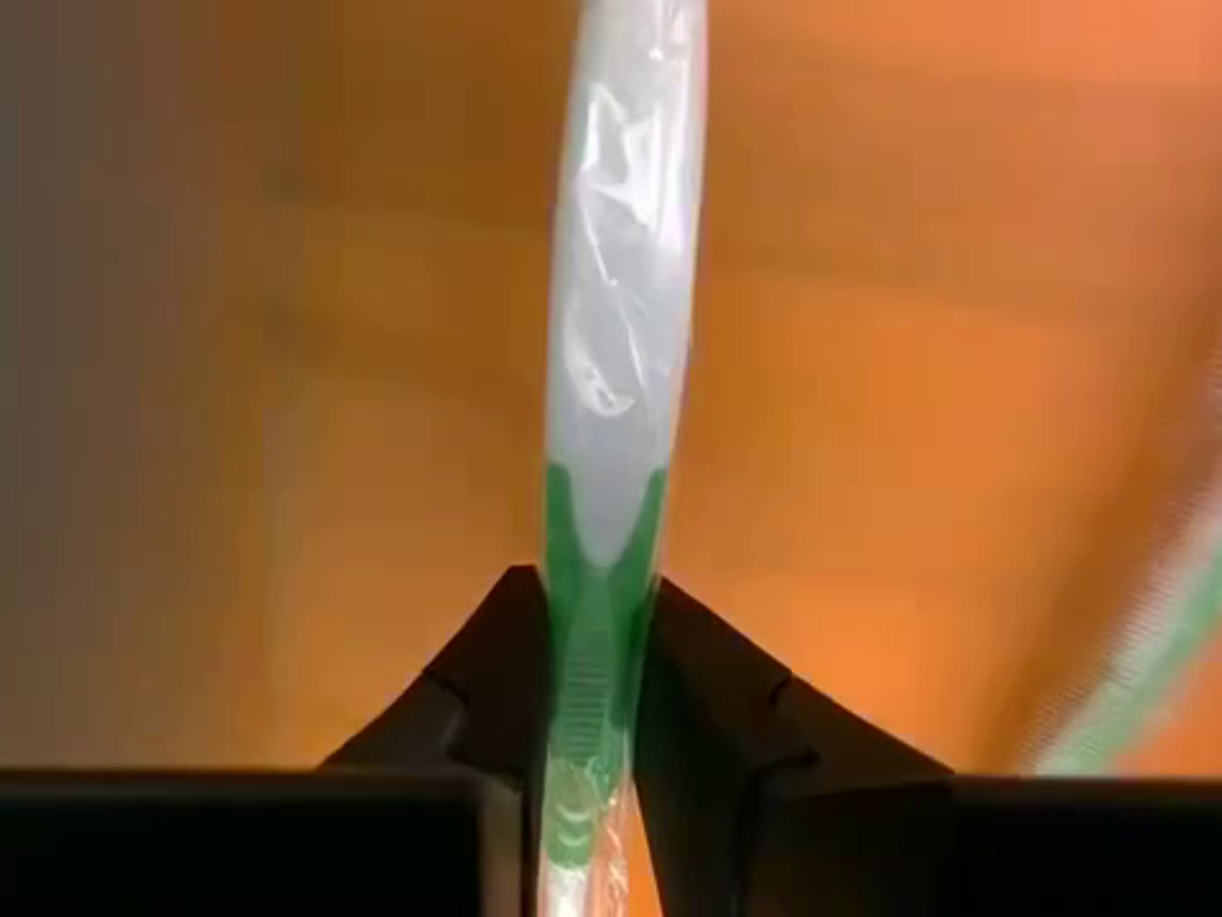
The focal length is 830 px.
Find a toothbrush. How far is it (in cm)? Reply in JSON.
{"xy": [627, 192], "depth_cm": 8.6}
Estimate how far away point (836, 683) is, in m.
0.125
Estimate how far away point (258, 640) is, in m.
0.127
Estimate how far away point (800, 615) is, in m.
0.119
